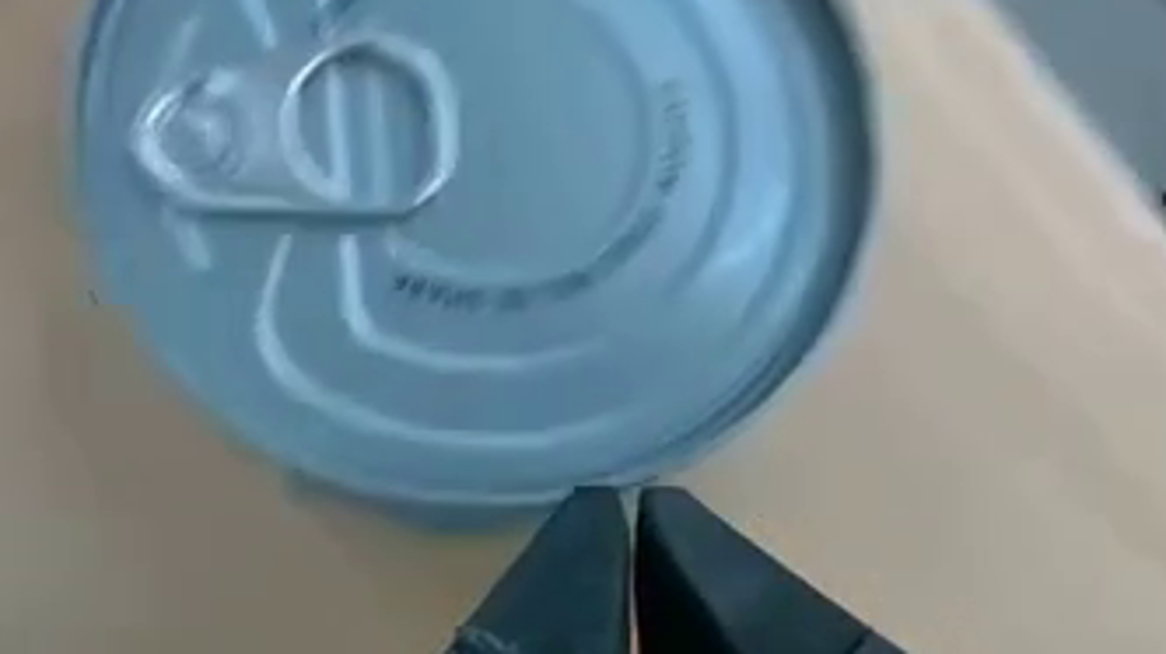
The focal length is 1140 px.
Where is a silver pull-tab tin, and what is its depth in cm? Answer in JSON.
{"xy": [222, 152], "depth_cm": 13.6}
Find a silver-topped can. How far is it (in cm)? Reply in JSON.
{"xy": [470, 127], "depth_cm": 13.5}
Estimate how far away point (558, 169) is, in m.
0.13
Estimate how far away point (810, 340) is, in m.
0.13
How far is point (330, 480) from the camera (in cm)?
12.7
